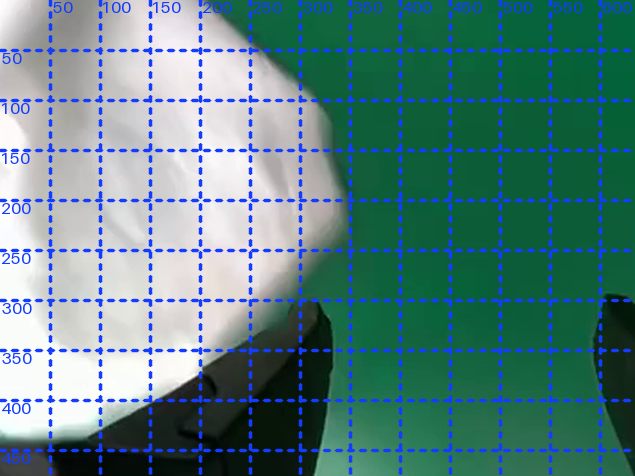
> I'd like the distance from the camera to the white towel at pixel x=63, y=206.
7.1 inches.
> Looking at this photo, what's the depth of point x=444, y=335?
7.0 inches.
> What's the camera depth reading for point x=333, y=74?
7.5 inches.
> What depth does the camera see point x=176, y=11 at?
7.4 inches.
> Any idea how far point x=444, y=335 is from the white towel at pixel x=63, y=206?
4.7 inches.
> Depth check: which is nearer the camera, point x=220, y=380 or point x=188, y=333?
Point x=220, y=380.
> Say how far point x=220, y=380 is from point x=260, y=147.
4.7 inches.
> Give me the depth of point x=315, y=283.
7.2 inches.
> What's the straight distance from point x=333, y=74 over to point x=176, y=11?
2.0 inches.
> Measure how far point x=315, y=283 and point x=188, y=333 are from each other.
1.6 inches.
